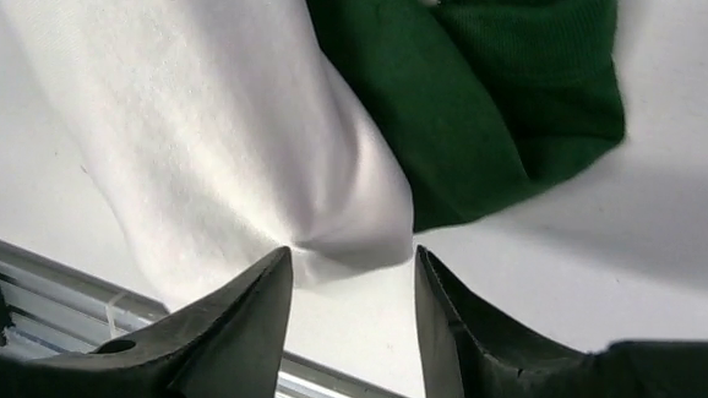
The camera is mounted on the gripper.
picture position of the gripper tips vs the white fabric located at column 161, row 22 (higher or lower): lower
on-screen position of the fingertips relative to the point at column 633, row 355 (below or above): above
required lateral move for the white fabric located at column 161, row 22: left
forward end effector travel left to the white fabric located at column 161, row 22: 3.7 centimetres
